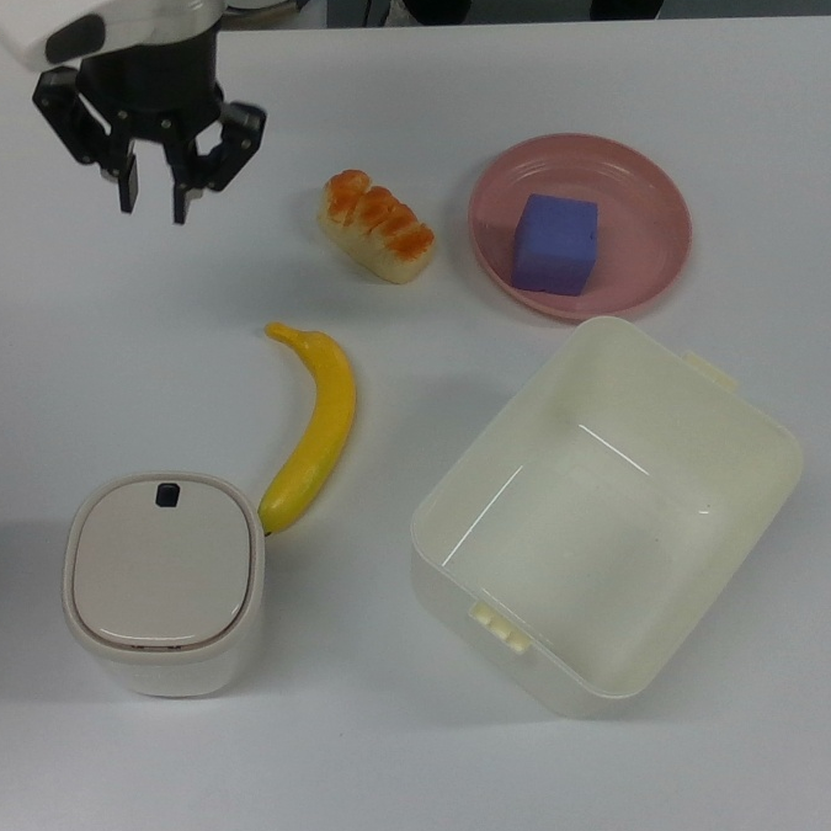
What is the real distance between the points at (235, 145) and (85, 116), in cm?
10.1
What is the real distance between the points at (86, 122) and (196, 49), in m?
0.133
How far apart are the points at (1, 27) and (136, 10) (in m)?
0.063
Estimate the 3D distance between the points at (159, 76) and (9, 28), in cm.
8.8
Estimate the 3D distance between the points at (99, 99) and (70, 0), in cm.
12.2
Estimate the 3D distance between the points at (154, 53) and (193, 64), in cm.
2.6
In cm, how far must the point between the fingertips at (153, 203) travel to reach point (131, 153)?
4.0
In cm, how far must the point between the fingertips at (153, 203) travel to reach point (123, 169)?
4.2
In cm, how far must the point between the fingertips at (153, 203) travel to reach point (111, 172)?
4.6
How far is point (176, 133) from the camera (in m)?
0.634
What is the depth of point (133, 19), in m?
0.525
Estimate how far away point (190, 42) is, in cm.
56.4
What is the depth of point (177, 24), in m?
0.539
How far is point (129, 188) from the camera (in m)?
0.718
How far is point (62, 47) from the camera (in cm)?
51.8
